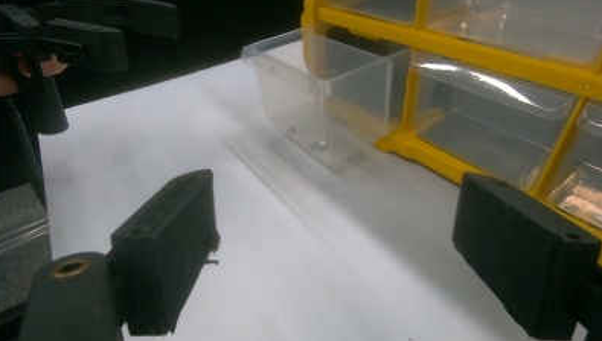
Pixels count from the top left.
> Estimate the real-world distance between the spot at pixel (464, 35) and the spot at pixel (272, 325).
Somewhere around 0.236 m.
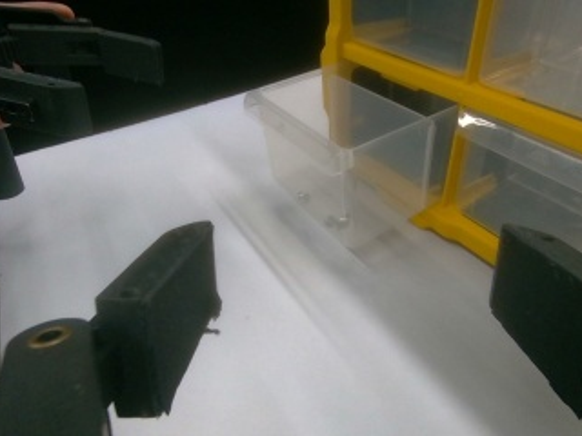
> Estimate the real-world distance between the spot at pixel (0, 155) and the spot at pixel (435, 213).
Somewhere around 0.296 m.
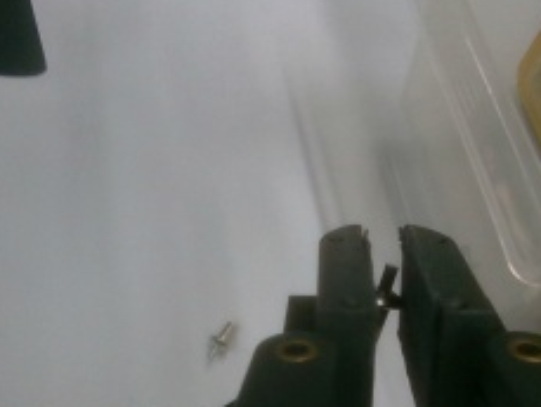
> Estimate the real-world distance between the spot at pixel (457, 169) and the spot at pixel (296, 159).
Somewhere around 0.081 m.
